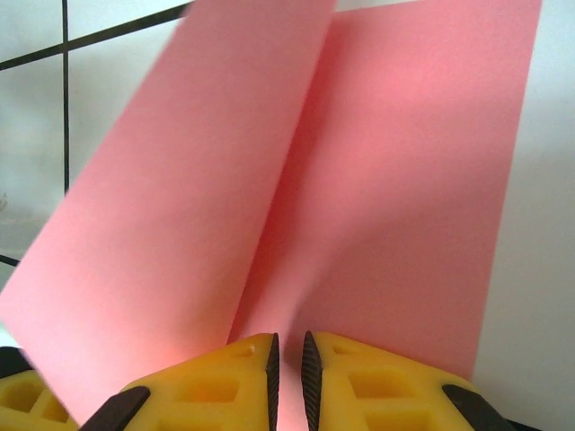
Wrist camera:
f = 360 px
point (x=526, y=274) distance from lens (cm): 6.8
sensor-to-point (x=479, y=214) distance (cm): 6.9
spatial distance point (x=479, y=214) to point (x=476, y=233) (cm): 0.4
